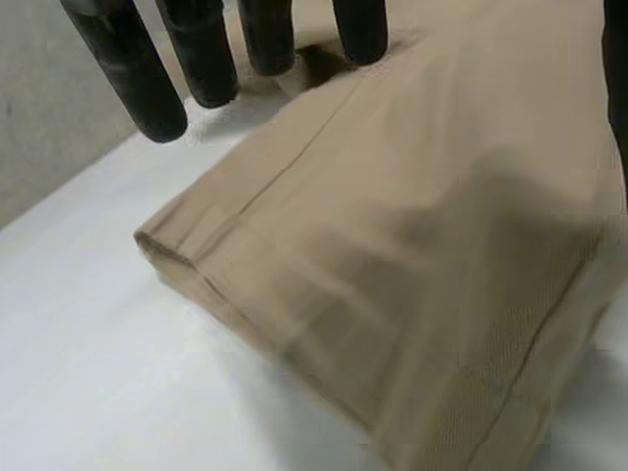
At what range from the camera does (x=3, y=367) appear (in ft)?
1.140

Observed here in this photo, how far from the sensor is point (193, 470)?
7.85 inches

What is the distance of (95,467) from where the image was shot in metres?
0.227

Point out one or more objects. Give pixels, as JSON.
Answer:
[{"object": "leg hem", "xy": [356, 408]}]

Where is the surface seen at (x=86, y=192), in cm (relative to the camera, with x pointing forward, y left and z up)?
(62.3, 24.1, 4.6)

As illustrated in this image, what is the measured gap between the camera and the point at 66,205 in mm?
620

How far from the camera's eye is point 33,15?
2.165 feet

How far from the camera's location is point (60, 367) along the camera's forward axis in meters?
0.307

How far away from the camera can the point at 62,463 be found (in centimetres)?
24.1

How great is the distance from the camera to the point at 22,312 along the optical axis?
404 millimetres
